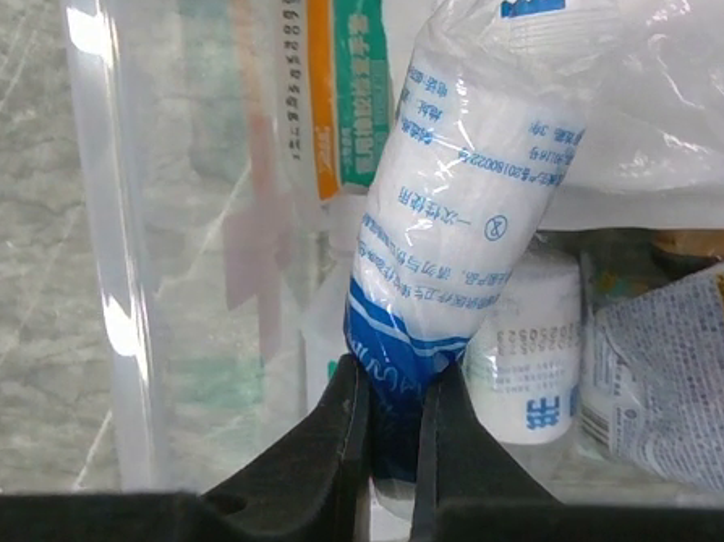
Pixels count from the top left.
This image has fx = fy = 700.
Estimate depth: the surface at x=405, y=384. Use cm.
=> 12.0 centimetres
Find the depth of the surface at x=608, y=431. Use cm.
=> 20.8 centimetres
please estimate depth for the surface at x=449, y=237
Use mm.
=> 112 millimetres
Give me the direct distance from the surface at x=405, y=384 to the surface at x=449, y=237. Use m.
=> 0.027 metres
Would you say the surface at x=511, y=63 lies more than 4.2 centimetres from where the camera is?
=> yes
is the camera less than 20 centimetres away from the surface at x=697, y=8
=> yes
